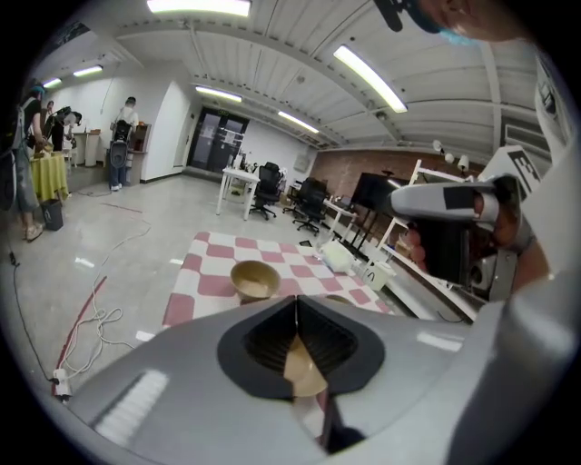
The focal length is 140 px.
**Verify: the surface at 166,227 has smaller depth from the camera than the surface at 269,149. True or false?**
true

**Are the camera and the surface at 201,123 separated by more than 200 cm? True or false?**
true

**Estimate, in the real 3D scene, the distance from the surface at 404,295 to the surface at 310,237. Give it in cm. A rough figure will do.**
193

**Say the depth of the surface at 404,295. Give it in cm. A rough figure will do.**
148

